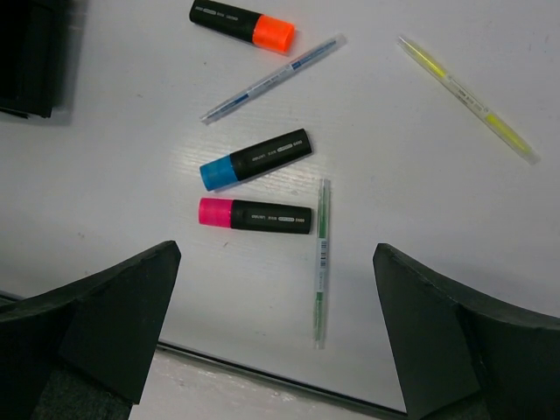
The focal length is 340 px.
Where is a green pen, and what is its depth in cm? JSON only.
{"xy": [321, 271], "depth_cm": 30.8}
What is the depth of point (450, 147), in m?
0.29
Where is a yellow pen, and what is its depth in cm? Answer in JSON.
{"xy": [494, 122], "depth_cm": 28.1}
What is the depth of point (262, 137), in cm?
32.4
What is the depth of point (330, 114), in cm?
31.2
